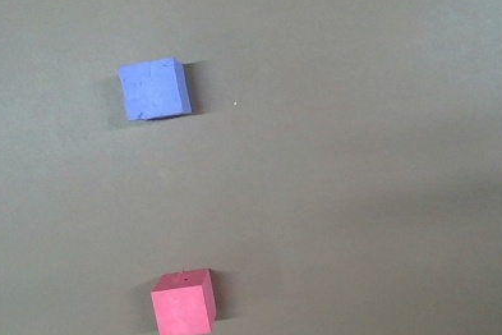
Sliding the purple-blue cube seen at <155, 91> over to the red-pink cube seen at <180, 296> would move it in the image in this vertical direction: down.
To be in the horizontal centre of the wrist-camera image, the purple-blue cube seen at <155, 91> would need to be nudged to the right.
